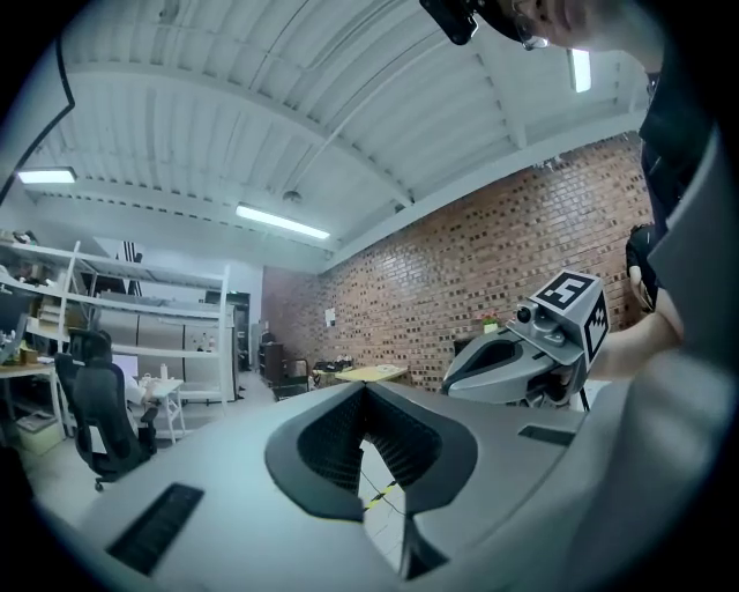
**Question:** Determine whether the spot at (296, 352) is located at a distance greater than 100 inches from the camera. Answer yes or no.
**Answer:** yes

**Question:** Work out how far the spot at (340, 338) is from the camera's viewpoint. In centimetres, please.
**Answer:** About 283.7 centimetres.

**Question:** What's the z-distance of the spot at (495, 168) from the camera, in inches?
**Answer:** Depth: 52.6 inches.

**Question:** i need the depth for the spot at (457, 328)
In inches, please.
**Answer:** 61.2 inches.

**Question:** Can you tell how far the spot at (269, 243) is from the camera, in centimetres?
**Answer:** Looks like 270.4 centimetres.

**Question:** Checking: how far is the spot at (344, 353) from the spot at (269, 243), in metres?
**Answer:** 2.223 metres

